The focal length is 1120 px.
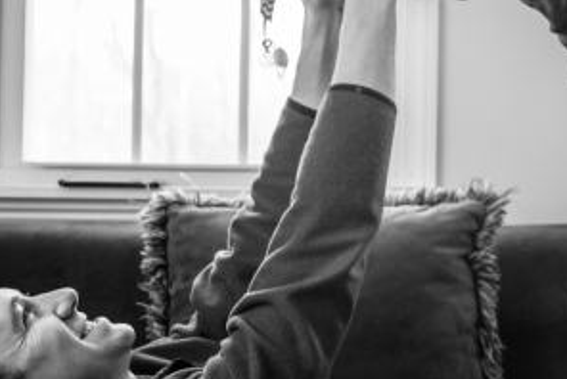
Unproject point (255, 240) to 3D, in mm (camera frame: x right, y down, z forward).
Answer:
(-40, 72, 1633)

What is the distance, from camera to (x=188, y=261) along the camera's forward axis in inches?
84.9

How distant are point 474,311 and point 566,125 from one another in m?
0.82

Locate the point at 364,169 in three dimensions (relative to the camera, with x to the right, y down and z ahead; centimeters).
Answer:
(9, -2, 121)

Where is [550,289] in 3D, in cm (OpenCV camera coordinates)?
(54, 20, 227)

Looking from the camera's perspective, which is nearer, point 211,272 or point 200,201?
point 211,272

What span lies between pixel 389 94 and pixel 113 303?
120 centimetres

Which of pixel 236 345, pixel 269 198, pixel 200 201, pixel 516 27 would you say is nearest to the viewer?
pixel 236 345

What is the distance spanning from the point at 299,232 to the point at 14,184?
1.70 meters

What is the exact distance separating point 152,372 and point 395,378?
573 millimetres

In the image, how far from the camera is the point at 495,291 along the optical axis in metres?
2.15

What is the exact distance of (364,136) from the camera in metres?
1.21

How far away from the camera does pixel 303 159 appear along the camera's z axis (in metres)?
1.24

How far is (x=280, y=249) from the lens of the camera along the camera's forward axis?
1.23 m

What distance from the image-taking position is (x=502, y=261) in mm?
2293

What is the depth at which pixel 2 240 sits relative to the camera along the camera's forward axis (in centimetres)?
237

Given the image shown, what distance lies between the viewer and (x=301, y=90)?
160 centimetres

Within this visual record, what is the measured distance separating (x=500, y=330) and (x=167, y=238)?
687 millimetres

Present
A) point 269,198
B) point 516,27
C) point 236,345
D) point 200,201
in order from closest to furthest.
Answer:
point 236,345 → point 269,198 → point 200,201 → point 516,27

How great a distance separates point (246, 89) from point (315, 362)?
66.4 inches

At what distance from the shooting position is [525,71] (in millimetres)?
2745

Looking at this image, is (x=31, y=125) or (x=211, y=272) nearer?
(x=211, y=272)

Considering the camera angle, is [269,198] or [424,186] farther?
[424,186]
